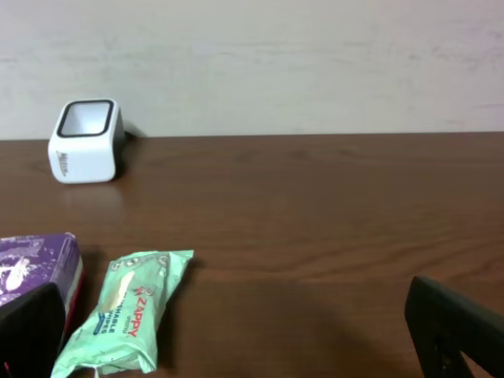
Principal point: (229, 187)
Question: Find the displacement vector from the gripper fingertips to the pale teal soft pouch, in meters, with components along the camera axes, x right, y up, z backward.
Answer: -0.077, -0.069, -0.128

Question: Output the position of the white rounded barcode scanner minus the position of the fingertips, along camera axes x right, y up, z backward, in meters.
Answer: -0.190, 0.103, -0.360

